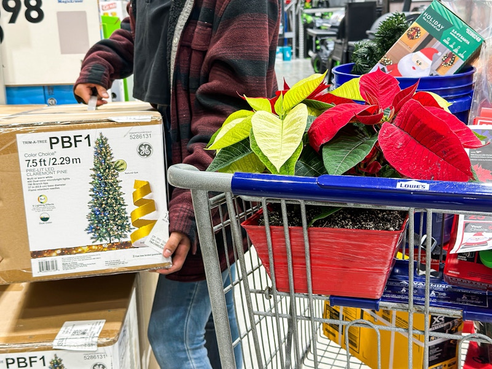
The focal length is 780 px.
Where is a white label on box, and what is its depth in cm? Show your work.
Position in the image: (91, 197)
Edges: (40, 275), (144, 125)
Size in the image = √((144 − 40)² + (275 − 125)²) = 183 px
Real size ≈ 39.5 cm
Distance = focal length × real size ÷ size in the image = 780 × 39.5 ÷ 183 = 168.4 cm
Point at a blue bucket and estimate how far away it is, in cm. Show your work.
Position in the image: (459, 108)
Edges: (422, 77), (448, 241)
Size in the image = √((448 − 422)² + (241 − 77)²) = 166 px
Real size ≈ 33.4 cm
Distance = focal length × real size ÷ size in the image = 780 × 33.4 ÷ 166 = 156.9 cm
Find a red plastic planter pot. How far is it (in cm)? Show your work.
Position in the image: (329, 258)
Edges: (254, 247), (392, 265)
Size in the image = √((392 − 254)² + (265 − 247)²) = 139 px
Real size ≈ 23.3 cm
Distance = focal length × real size ÷ size in the image = 780 × 23.3 ÷ 139 = 130.7 cm
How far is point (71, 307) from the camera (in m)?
1.87
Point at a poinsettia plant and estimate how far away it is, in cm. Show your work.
Position in the image: (346, 132)
Edges: (217, 132), (479, 139)
Size in the image = √((479 − 217)² + (139 − 132)²) = 262 px
Real size ≈ 43.5 cm
Distance = focal length × real size ÷ size in the image = 780 × 43.5 ÷ 262 = 129.5 cm
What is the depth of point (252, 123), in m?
1.28
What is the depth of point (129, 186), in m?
1.68
